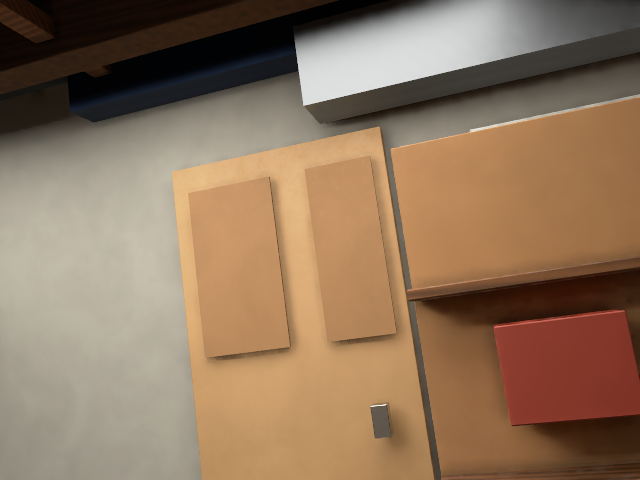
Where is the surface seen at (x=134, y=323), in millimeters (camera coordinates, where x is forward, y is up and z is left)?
(2867, -408, 907)

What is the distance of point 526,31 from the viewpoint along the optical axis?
2256 millimetres

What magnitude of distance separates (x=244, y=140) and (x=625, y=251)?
5.933ft

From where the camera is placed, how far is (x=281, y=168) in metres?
2.683

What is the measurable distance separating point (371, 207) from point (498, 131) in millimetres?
945

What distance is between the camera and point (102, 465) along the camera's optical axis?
2.831 metres

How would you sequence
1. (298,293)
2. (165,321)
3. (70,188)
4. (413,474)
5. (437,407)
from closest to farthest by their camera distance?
(437,407) → (413,474) → (298,293) → (165,321) → (70,188)

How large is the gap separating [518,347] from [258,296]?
1.417 m

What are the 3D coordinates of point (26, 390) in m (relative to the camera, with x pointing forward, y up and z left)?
(2.992, -0.768, 1.497)

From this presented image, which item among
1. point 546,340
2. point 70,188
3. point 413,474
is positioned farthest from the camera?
point 70,188

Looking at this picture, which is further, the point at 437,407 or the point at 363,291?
the point at 363,291

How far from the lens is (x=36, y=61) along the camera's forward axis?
8.173 ft

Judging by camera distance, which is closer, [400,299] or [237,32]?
[400,299]

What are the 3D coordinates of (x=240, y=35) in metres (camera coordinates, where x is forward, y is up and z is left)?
(2.678, 0.934, 0.363)

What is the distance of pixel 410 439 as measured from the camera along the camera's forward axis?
2.401 m

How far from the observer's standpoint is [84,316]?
9.670 feet

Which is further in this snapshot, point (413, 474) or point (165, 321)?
point (165, 321)

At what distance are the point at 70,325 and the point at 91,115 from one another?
1067mm

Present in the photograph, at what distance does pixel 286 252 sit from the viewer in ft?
8.637

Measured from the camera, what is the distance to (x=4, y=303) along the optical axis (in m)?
3.087

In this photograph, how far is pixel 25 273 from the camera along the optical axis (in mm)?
3072

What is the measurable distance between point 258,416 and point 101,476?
89.4cm

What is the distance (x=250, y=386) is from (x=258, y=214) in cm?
77.0
